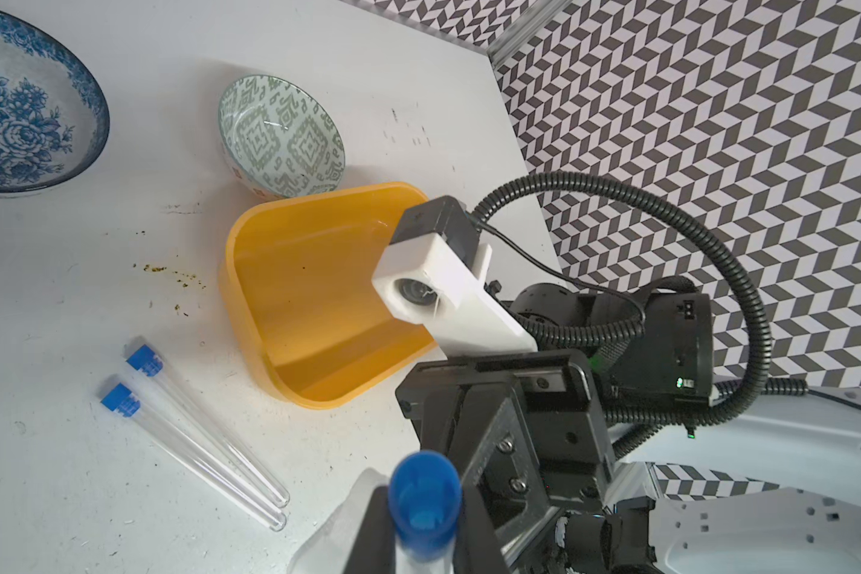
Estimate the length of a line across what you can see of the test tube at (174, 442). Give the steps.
True span ~ 16.8 cm
Endpoints: (109, 391), (282, 527)
Span in the image = sqrt((282 - 109)**2 + (527 - 391)**2) = 220 px
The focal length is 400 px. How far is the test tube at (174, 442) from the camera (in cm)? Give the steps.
Distance = focal length * true span / span in the image = 400 * 16.8 / 220 = 30.5 cm
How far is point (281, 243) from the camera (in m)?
0.407
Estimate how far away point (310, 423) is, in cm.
37.7
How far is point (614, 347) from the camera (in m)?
0.227
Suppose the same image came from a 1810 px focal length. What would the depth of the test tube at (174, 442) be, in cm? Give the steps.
Distance = focal length * true span / span in the image = 1810 * 16.8 / 220 = 138.2 cm
